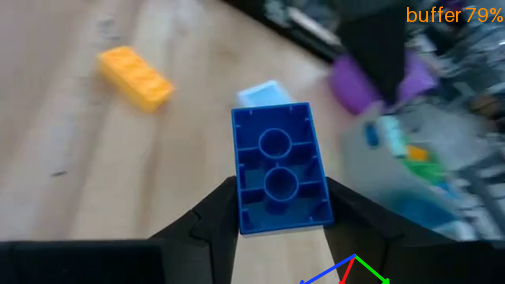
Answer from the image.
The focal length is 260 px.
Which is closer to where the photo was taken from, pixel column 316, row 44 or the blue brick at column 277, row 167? The blue brick at column 277, row 167.
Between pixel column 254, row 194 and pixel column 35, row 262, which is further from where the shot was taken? Pixel column 254, row 194.
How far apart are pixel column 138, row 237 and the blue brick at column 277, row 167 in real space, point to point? 14.8 cm.
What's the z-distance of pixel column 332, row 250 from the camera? 9.0 cm.
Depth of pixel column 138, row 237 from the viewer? 18.8 cm.
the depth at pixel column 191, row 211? 7.4 cm.
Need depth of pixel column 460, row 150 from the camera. 365.2 cm.
